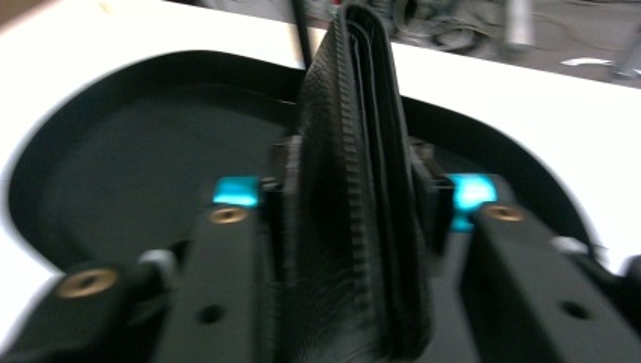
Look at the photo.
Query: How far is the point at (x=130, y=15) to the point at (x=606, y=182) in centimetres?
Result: 40.9
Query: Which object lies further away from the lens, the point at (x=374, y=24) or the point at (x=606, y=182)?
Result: point at (x=606, y=182)
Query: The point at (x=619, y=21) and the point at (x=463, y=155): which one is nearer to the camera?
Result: point at (x=463, y=155)
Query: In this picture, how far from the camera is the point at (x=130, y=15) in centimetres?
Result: 32.9
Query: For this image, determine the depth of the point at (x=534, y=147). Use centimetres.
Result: 18.1
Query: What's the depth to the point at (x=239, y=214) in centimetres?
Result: 7.7
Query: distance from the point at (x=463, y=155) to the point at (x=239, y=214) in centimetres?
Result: 12.9
